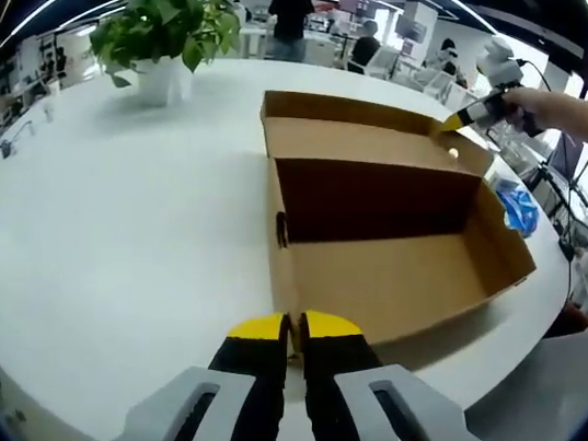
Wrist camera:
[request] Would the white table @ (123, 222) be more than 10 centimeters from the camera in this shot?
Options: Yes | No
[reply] Yes
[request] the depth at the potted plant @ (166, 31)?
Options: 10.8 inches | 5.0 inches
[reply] 10.8 inches
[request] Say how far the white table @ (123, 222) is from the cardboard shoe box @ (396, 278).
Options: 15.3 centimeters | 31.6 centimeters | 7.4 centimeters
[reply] 31.6 centimeters
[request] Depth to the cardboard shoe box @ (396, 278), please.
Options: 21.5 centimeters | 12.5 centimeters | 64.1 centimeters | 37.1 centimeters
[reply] 21.5 centimeters
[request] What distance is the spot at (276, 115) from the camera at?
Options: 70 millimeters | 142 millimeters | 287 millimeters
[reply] 287 millimeters
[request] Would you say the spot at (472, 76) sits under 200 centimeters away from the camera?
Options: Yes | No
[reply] No
